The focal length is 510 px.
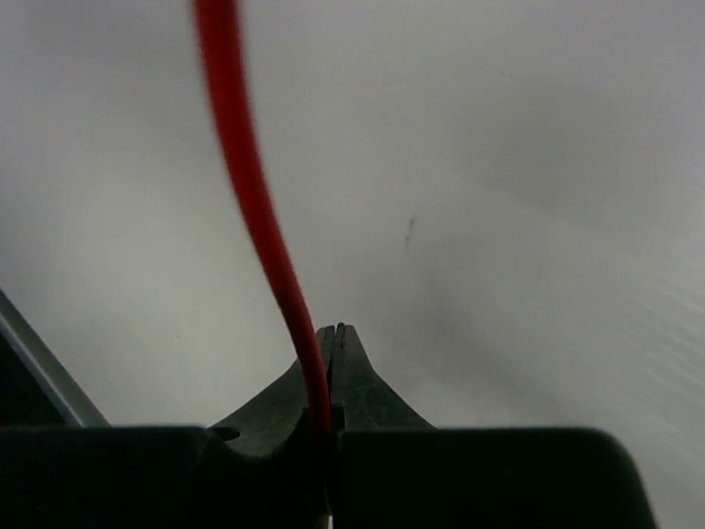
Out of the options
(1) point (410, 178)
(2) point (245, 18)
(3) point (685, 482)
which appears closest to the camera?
(3) point (685, 482)

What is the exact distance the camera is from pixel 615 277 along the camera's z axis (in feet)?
0.542

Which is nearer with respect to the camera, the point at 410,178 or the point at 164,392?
the point at 410,178

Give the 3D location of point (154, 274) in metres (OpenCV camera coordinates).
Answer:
(-0.108, 0.006, 0.275)

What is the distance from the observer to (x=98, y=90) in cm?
31.1

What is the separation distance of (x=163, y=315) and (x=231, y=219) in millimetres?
67

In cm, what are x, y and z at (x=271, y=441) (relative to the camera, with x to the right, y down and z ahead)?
(-1.1, 2.4, 6.9)

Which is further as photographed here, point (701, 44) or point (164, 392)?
point (164, 392)

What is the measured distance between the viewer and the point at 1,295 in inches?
13.96

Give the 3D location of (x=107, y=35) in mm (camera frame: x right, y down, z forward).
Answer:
(-150, -140, 310)

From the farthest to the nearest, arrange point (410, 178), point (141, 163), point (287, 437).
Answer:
point (141, 163) > point (410, 178) > point (287, 437)

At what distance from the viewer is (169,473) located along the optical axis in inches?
1.24

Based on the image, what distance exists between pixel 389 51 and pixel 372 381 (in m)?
0.160

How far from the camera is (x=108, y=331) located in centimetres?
29.1

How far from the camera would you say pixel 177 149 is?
0.893 ft

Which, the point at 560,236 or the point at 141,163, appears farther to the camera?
the point at 141,163

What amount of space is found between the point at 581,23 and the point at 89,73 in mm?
284

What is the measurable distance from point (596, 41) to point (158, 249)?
0.739 ft

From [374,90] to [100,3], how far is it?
213 millimetres

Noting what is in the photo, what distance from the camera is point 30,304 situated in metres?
0.333

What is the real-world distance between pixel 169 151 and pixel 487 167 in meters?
0.174

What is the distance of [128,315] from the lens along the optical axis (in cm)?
28.3

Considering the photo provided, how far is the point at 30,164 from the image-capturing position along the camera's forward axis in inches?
13.48
